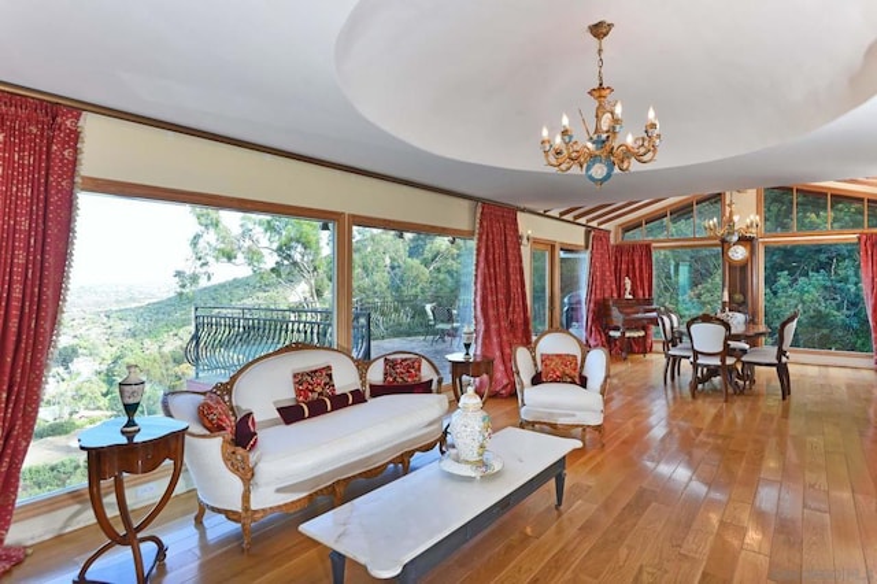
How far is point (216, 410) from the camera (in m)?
2.752
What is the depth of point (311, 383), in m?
3.598
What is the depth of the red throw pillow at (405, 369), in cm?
418.8
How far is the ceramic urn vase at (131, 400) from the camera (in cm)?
237.5
